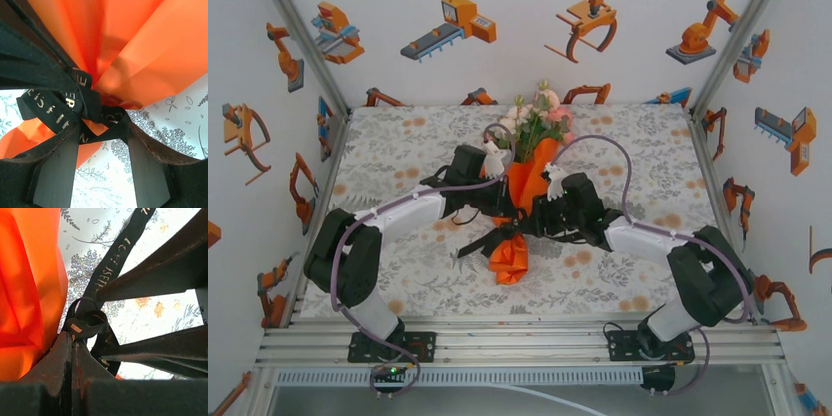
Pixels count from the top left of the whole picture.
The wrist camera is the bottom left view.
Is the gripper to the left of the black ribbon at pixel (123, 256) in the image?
yes
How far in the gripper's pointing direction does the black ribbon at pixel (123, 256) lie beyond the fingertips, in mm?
141 millimeters
